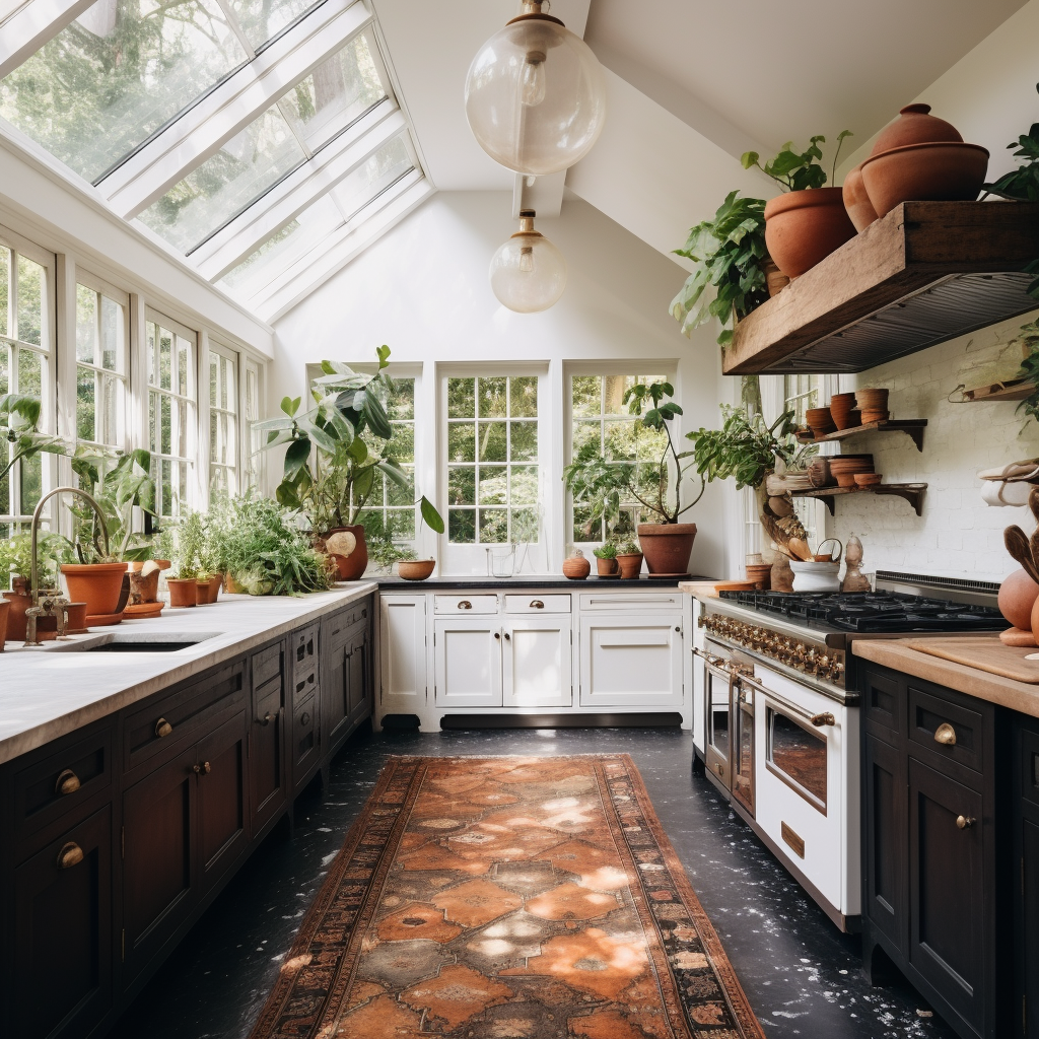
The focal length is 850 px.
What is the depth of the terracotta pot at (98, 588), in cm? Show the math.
Edge pixels: (59, 566), (128, 566)
True span ≈ 22.1 cm
Apparent span = 128 − 59 = 69 px
Distance = focal length × true span / apparent span = 850 × 22.1 / 69 = 272.2 cm
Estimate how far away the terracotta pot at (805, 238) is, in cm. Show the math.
Edge pixels: (767, 247), (850, 219)
True span ≈ 29.0 cm
Apparent span = √((850 − 767)² + (247 − 219)²) = 88 px
Distance = focal length × true span / apparent span = 850 × 29.0 / 88 = 280.1 cm
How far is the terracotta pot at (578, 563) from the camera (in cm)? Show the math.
Edge pixels: (574, 547), (574, 580)
True span ≈ 20.2 cm
Apparent span = 580 − 547 = 33 px
Distance = focal length × true span / apparent span = 850 × 20.2 / 33 = 520.3 cm
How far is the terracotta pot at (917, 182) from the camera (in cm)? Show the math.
Edge pixels: (863, 182), (988, 158)
True span ≈ 31.3 cm
Apparent span = √((988 − 863)² + (182 − 158)²) = 127 px
Distance = focal length × true span / apparent span = 850 × 31.3 / 127 = 209.5 cm
